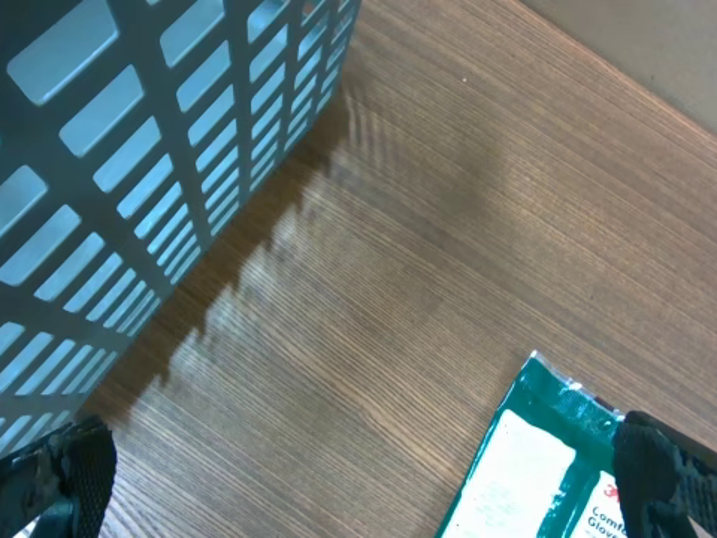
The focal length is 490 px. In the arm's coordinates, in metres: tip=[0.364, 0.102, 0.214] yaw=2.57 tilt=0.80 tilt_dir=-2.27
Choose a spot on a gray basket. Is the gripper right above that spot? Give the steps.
Gray basket: pixel (99, 118)
Going straight down, the gripper lands at: (319, 437)
Gap right in the picture ≈ -0.069 m
Gap up in the picture ≈ 0.078 m
Picture right, in the arm's axes = (cos(yaw), sin(yaw)) = (cos(2.57), sin(2.57)) = (-0.841, 0.541)
Picture up, in the arm's axes = (-sin(yaw), cos(yaw)) = (-0.541, -0.841)
Move = gap right · picture right + gap up · picture up = -0.069 · (-0.841, 0.541) + 0.078 · (-0.541, -0.841) = (0.016, -0.103) m
Goal = tip + move = (0.364, 0.102) + (0.016, -0.103) = (0.380, -0.001) m
Length of the move = √(0.016² + (-0.103)²) = 0.104 m
Lined up (within 0.02 m)? 0.104 ≥ 0.02, so no
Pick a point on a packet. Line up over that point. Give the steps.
Packet: pixel (539, 492)
Going straight down, the gripper lands at: (319, 437)
Gap right in the picture ≈ 0.145 m
Gap up in the picture ≈ -0.034 m
Picture right, in the arm's axes = (cos(yaw), sin(yaw)) = (cos(2.57), sin(2.57)) = (-0.841, 0.541)
Picture up, in the arm's axes = (-sin(yaw), cos(yaw)) = (-0.541, -0.841)
Move = gap right · picture right + gap up · picture up = 0.145 · (-0.841, 0.541) + (-0.034) · (-0.541, -0.841) = (-0.104, 0.107) m
Goal = tip + move = (0.364, 0.102) + (-0.104, 0.107) = (0.260, 0.209) m
Length of the move = √((-0.104)² + 0.107²) = 0.149 m
Lined up before moving (within 0.02 m)? 0.149 ≥ 0.02, so no
